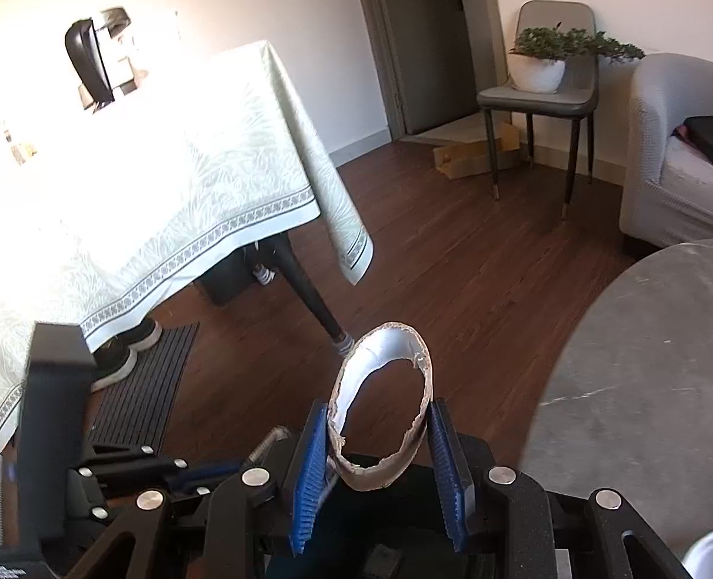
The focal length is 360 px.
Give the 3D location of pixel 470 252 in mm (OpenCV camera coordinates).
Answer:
(365, -122, 1116)

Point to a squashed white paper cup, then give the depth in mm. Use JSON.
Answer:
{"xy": [379, 418], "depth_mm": 742}

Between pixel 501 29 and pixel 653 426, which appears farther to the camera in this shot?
pixel 501 29

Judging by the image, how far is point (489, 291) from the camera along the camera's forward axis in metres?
0.955

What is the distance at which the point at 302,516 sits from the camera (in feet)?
0.232

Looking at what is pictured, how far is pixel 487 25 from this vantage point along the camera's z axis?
6.536 ft

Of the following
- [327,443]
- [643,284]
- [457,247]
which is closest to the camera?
[327,443]

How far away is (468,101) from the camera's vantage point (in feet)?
7.933

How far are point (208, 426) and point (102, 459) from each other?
2.480 feet

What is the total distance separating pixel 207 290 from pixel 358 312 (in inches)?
21.19

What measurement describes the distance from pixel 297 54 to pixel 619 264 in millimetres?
1796

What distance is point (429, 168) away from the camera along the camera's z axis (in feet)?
5.689

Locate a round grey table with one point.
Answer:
[702, 388]

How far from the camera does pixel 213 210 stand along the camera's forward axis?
18.93 inches

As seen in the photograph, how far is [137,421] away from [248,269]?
635 millimetres

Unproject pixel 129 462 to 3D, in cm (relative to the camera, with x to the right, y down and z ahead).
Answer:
(-13.6, 9.8, 16.4)

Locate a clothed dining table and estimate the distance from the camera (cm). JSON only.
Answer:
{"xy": [143, 200], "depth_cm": 40.4}

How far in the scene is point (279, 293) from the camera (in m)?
1.189

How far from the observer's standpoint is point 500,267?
3.357 ft

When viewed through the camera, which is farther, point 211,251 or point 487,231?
point 487,231
